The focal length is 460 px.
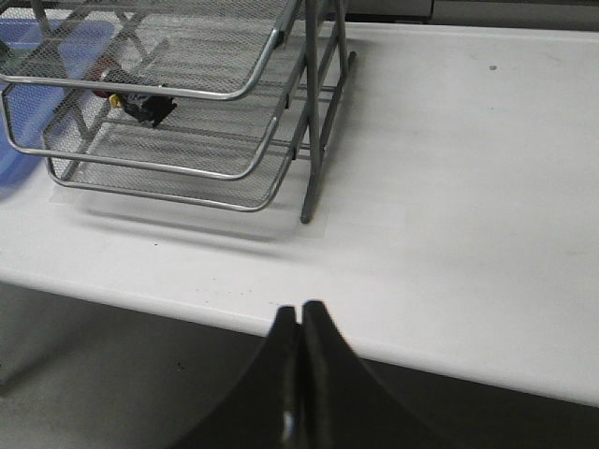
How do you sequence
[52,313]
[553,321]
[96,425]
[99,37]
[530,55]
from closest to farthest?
[553,321] → [99,37] → [530,55] → [96,425] → [52,313]

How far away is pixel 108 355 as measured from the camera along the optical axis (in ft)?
4.027

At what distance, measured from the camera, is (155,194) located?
443mm

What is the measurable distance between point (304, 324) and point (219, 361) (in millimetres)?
1151

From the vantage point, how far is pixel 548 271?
0.402 meters

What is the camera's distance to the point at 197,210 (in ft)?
1.596

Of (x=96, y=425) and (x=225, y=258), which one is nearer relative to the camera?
(x=225, y=258)

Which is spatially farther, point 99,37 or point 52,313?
point 52,313

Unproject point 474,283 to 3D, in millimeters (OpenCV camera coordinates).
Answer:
(155, 61, 402)

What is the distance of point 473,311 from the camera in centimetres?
38.7

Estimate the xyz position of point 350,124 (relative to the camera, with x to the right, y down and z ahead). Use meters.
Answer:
(0.064, -0.105, 0.543)

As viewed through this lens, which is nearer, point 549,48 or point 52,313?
point 549,48

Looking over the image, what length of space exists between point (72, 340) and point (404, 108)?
1.132m

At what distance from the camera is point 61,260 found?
46.6 centimetres

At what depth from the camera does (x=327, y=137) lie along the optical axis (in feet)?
1.663

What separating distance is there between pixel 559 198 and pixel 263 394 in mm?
456

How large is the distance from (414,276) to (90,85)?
31.3 cm

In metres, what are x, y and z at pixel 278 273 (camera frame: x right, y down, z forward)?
(-0.017, 0.056, 0.430)

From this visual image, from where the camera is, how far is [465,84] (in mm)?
563

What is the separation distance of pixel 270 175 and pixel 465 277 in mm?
203

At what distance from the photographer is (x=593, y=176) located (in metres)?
0.460

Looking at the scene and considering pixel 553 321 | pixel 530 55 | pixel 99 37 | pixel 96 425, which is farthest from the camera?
pixel 96 425

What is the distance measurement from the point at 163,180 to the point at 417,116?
0.981ft
